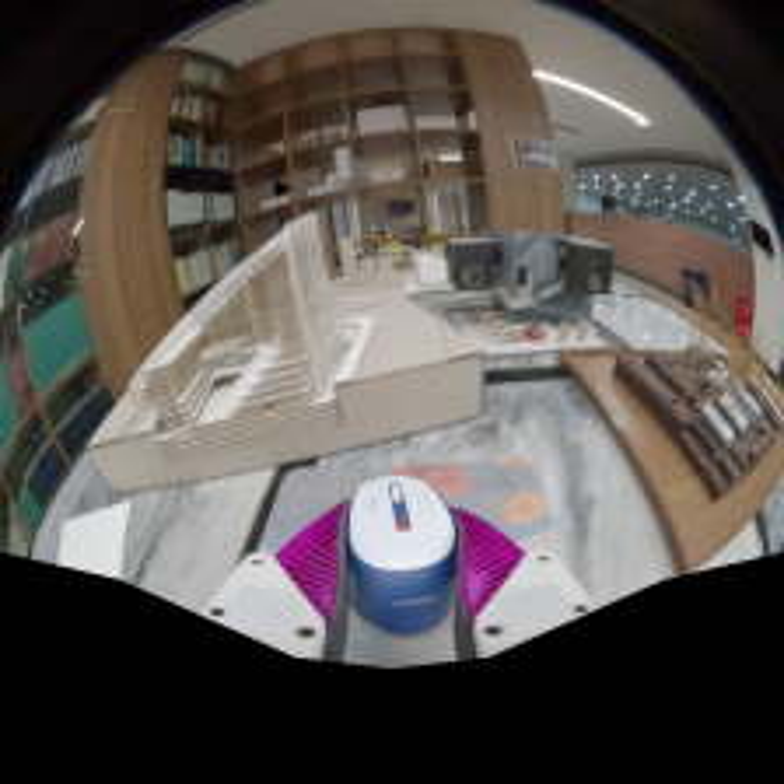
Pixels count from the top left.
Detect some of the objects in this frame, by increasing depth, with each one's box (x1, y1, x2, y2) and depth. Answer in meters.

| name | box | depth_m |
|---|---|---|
| white architectural model | [130, 217, 346, 458] | 0.322 |
| black box | [564, 238, 612, 294] | 0.413 |
| black box | [444, 238, 500, 290] | 0.547 |

